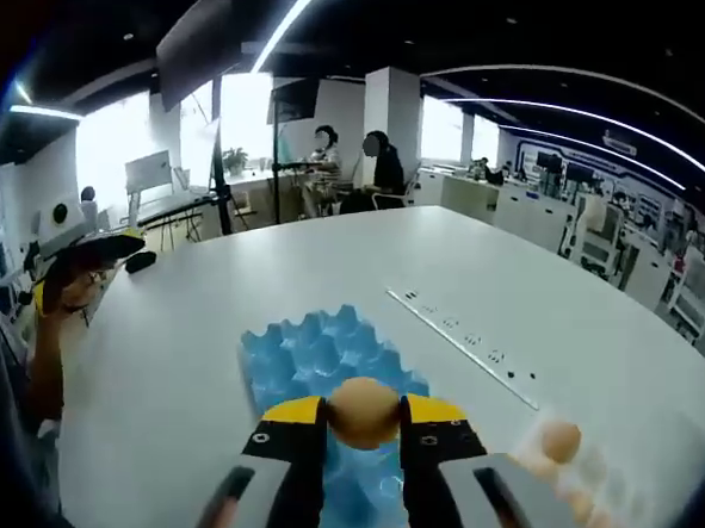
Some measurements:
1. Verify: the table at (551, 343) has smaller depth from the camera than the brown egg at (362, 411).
No
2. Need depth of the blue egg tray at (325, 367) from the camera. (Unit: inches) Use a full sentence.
The distance from the camera to the blue egg tray at (325, 367) is 8.7 in.
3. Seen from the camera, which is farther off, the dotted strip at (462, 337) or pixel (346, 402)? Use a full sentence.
Of the dotted strip at (462, 337) and pixel (346, 402), the one sitting further away is the dotted strip at (462, 337).
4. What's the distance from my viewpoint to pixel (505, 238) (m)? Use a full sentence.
From where the picture was taken, pixel (505, 238) is about 0.687 m away.
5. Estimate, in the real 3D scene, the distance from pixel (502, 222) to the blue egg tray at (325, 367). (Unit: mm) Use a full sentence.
Taking depth into account, pixel (502, 222) and the blue egg tray at (325, 367) are 2579 mm apart.
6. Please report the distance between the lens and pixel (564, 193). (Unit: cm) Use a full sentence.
The estimated depth of pixel (564, 193) from the camera is 377.3 cm.
